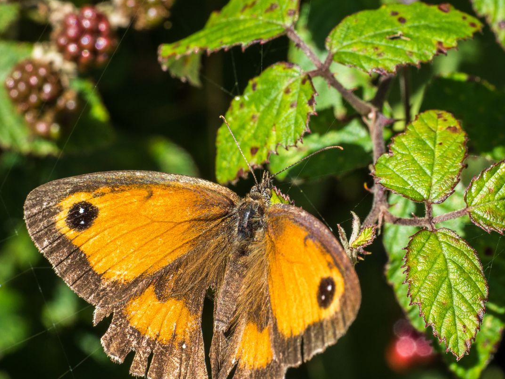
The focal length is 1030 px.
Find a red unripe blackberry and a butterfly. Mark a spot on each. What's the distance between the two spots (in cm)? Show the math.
Red unripe blackberry: pixel (41, 96), depth ≈ 13.0 cm
Butterfly: pixel (194, 257), depth ≈ 12.1 cm
Difference in the image plane ≈ 2.8 cm
Depth difference = 13.0 - 12.1 = 0.9 cm
Distance = √(difference in the image plane² + depth difference²) = √(2.8² + 0.9²) = 2.9 cm
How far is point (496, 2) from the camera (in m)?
0.123
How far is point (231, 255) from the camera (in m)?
0.119
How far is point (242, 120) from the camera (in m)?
0.113
